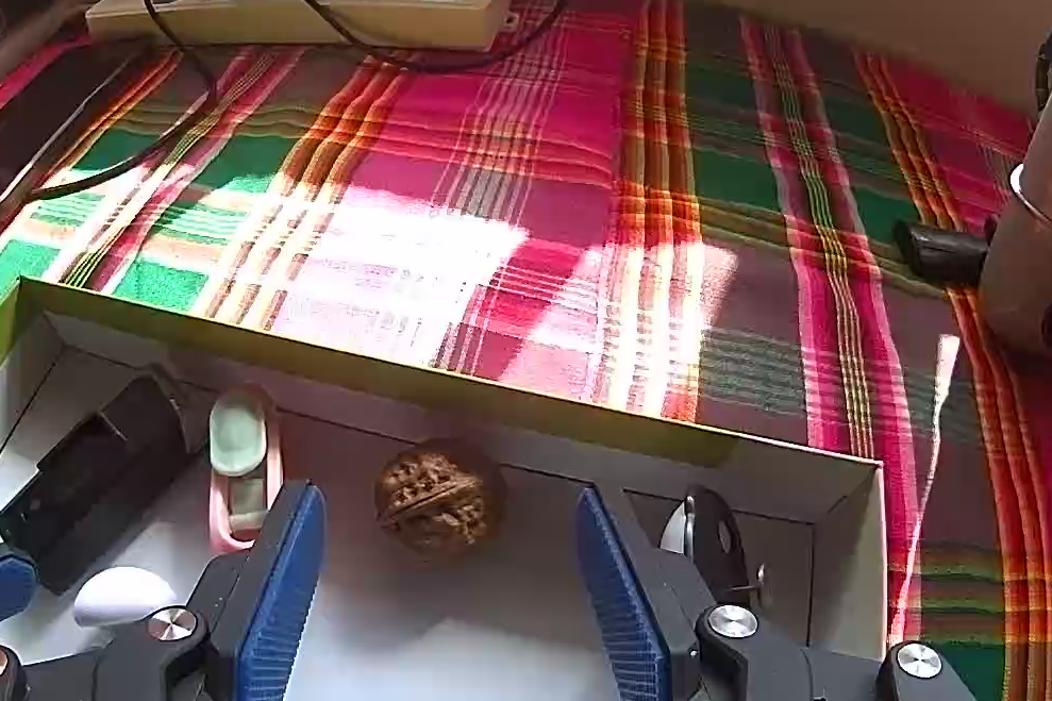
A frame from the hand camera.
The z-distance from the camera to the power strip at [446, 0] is 29.3 centimeters.
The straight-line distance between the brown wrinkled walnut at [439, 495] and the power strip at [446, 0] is 25.2 centimeters.
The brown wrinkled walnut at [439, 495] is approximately 2.9 centimeters in width.
